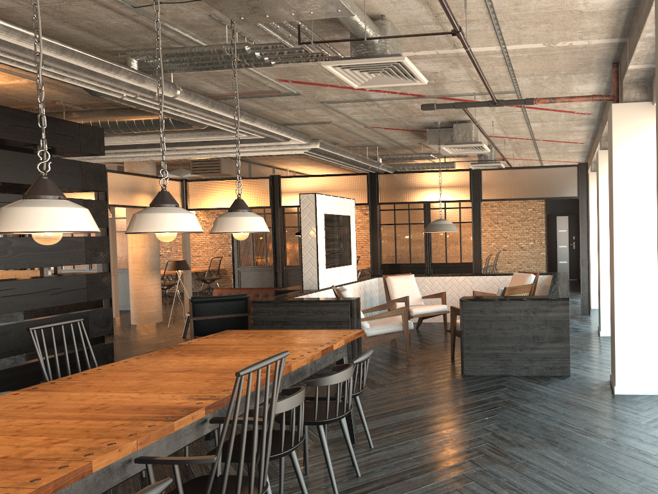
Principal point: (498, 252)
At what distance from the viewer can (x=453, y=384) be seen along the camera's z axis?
5385mm

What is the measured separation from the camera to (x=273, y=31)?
11.8 ft

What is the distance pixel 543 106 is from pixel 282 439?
5209 millimetres

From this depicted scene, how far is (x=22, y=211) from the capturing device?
206 cm

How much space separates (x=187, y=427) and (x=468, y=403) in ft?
9.13

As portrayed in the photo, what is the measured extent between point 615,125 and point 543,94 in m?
1.53

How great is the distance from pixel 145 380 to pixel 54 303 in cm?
342

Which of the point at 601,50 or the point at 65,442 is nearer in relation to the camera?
the point at 65,442

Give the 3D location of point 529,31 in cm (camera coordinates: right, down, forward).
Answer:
(24, -174, 423)

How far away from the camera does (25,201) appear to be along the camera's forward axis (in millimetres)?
2103

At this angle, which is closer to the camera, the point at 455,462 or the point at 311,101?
the point at 455,462

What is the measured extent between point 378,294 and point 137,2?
6.33 metres

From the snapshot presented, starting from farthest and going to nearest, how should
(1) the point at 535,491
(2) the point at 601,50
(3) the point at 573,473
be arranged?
(2) the point at 601,50
(3) the point at 573,473
(1) the point at 535,491

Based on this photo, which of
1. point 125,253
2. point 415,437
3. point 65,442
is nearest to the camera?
point 65,442

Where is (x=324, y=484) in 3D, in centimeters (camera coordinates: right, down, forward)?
(-106, 142, 328)

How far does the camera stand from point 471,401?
4833 millimetres

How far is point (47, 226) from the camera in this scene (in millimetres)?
2080

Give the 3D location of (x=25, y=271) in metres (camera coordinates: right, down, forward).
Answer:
(-4.78, 0.20, 5.40)

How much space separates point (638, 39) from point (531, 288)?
10.8ft

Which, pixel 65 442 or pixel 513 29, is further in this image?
pixel 513 29

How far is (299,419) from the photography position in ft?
8.96

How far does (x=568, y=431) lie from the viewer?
4058 millimetres

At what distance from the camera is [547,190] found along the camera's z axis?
9738 mm
